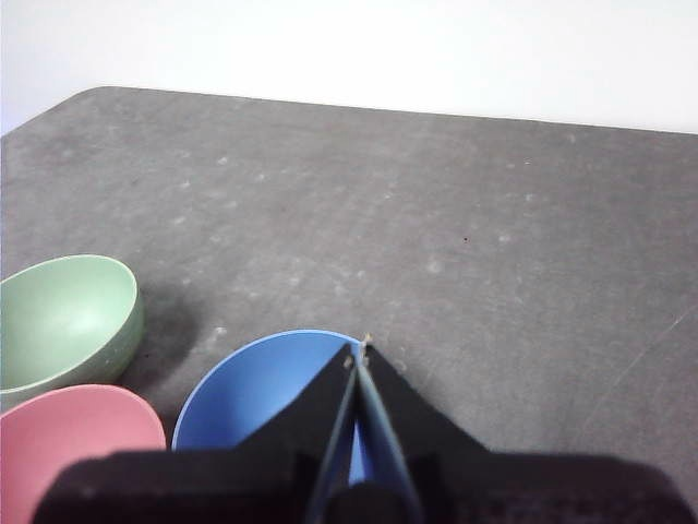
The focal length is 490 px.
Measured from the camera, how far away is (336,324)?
0.458 metres

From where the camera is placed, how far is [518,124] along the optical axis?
2.343 feet

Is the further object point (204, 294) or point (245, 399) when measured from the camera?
point (204, 294)

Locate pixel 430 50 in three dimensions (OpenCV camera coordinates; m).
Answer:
(0.104, -0.302, 0.710)

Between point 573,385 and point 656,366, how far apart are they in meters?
0.072

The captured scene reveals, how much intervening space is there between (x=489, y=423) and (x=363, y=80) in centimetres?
57.9

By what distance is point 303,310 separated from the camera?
18.70 inches

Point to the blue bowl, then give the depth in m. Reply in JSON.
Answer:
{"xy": [255, 393], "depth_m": 0.371}

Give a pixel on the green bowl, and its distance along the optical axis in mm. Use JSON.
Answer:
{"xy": [65, 316], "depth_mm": 472}

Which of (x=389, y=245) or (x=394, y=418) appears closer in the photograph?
(x=394, y=418)

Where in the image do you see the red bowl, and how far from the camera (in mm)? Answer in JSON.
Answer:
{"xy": [76, 443], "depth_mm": 358}

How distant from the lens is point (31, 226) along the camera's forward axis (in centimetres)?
61.7

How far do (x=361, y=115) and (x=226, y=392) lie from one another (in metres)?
0.544

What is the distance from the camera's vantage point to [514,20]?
0.647m

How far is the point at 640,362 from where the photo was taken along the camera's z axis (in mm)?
400

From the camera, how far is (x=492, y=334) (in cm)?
43.4

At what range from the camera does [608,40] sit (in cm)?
62.5

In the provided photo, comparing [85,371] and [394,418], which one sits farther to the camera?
[85,371]

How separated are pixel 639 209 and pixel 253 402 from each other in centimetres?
45.8

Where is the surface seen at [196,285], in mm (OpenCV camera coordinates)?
(-168, 26, 514)
